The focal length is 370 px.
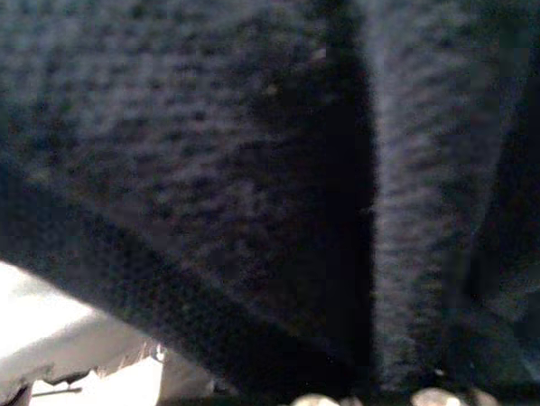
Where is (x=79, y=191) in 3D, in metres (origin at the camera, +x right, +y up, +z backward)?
(-0.032, 0.002, -0.060)

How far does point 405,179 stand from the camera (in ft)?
0.198

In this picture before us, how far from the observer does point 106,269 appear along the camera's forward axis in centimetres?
6.8

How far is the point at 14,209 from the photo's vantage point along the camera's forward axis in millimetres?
64

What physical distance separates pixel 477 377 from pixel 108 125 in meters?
0.089

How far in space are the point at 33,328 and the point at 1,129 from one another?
137 millimetres

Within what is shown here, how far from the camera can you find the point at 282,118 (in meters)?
0.062

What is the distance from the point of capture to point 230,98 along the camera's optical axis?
0.060 meters

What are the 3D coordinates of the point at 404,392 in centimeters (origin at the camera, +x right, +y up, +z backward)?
(2.3, -3.2, -6.1)

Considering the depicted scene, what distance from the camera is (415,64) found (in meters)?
0.054

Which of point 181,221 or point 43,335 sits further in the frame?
point 43,335

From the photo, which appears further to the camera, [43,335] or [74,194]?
[43,335]

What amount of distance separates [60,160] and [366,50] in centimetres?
5.2

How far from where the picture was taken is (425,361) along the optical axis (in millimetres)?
69

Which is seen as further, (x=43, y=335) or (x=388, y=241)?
(x=43, y=335)

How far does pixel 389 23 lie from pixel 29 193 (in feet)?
0.214

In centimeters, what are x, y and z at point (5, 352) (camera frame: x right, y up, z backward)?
(-11.3, -6.4, -15.6)

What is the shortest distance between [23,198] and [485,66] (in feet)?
0.258

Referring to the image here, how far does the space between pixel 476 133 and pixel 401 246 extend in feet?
0.071

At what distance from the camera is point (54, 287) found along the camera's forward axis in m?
0.067

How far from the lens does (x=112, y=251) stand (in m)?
0.068
